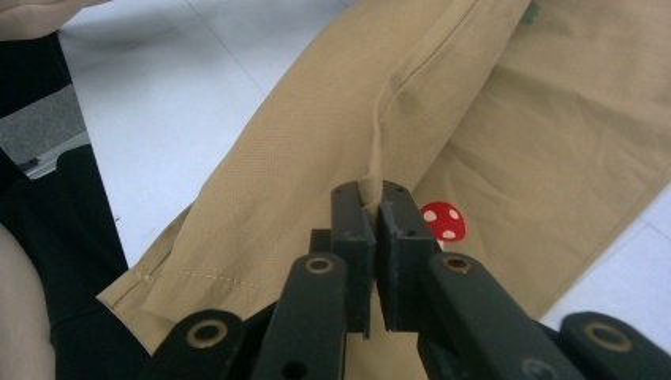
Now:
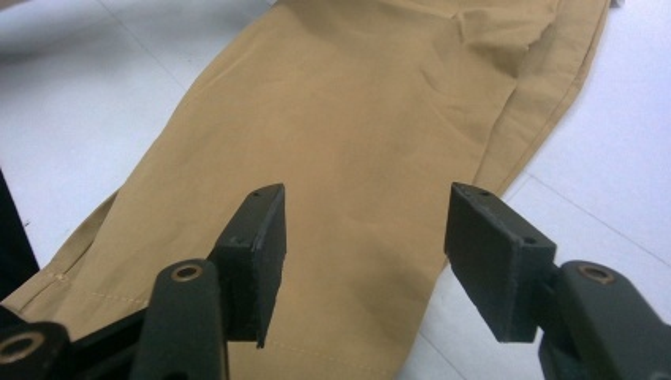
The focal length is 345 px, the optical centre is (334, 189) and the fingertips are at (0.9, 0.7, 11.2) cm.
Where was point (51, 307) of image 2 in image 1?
[138, 304]
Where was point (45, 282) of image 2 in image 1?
[133, 281]
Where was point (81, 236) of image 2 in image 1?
[166, 239]
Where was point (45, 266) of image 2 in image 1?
[133, 266]
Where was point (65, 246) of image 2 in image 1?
[151, 248]
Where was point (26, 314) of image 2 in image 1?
[117, 309]
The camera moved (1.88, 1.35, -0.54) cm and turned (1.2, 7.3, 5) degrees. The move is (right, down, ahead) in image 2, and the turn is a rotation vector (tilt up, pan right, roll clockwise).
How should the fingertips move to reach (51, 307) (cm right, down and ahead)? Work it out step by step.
In image 1: (138, 304)
Lens distortion: small
Without the rotation = (138, 304) rotated by (-1.2, -7.3, -5) degrees = (86, 343)
Parallax in y = 343 - 307 = 36 px
Pixels from centre = 343 - 189 = 154 px
Depth = (focal length × move down - pixels from centre × move ahead) / parallax = (345 × 1.35 - 154 × (-0.54)) / 36 = (465.75 - (-83.16)) / 36 = 548.91 / 36 = 15.2 cm
Right of the camera ≈ -12.6 cm
Down from the camera ≈ 5.3 cm
From the fingertips = (right, down, depth) - fingertips = (-12.6, 5.3, 15.2) - (0.9, 0.7, 11.2) = (-13.5, 4.6, 4.0) cm
Between the fingers? no
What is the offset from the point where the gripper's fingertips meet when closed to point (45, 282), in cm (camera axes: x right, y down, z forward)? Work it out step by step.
In image 1: (133, 281)
Lens distortion: small
Without the rotation = (133, 281) rotated by (-1.2, -7.3, -5) degrees = (78, 318)
Parallax in y = 318 - 282 = 36 px
Pixels from centre = 318 - 189 = 129 px
Depth = (focal length × move down - pixels from centre × move ahead) / parallax = (345 × 1.35 - 129 × (-0.54)) / 36 = (465.75 - (-69.66)) / 36 = 535.41 / 36 = 14.9 cm
Right of the camera ≈ -12.7 cm
Down from the camera ≈ 4.1 cm
From the fingertips = (right, down, depth) - fingertips = (-12.7, 4.1, 14.9) - (0.9, 0.7, 11.2) = (-13.6, 3.4, 3.7) cm
Between the fingers? no
